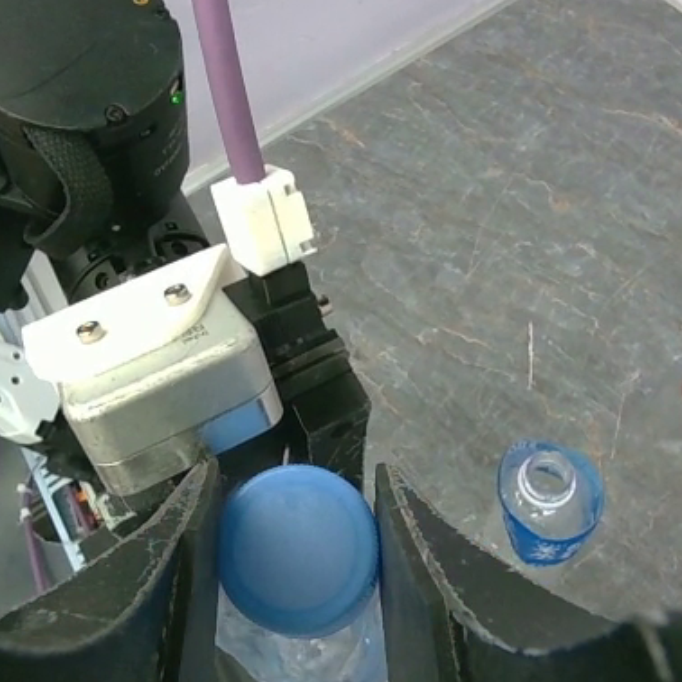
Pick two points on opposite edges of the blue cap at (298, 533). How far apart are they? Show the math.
Physical size ≈ 3.0 cm
Opposite edges: (298, 466), (298, 635)
Apparent size = 635 - 466 = 169 px
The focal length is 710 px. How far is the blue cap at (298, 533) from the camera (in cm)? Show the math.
Depth = focal length · physical size / apparent size = 710 · 3.0 / 169 = 12.6 cm
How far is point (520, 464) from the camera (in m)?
0.409
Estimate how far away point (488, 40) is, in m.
0.802
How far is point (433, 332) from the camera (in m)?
0.662
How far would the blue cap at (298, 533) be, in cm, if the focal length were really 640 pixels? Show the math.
Depth = focal length · physical size / apparent size = 640 · 3.0 / 169 = 11.4 cm
